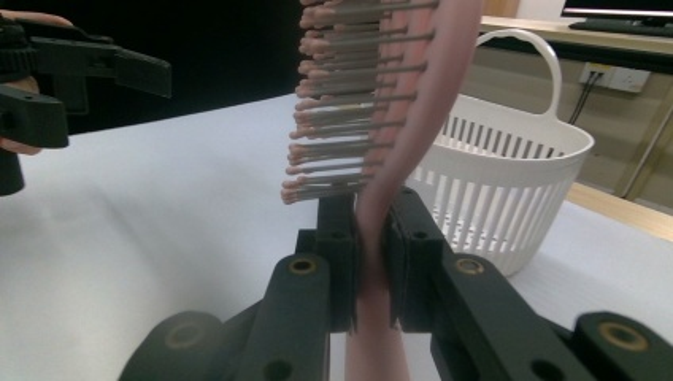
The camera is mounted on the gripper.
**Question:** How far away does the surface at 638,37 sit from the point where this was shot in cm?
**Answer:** 108.5 centimeters

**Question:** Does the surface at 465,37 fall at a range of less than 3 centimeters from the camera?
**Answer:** No

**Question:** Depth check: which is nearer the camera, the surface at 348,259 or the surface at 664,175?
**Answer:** The surface at 348,259

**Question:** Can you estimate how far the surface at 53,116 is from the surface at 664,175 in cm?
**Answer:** 156.4 centimeters

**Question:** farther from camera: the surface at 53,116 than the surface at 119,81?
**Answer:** No

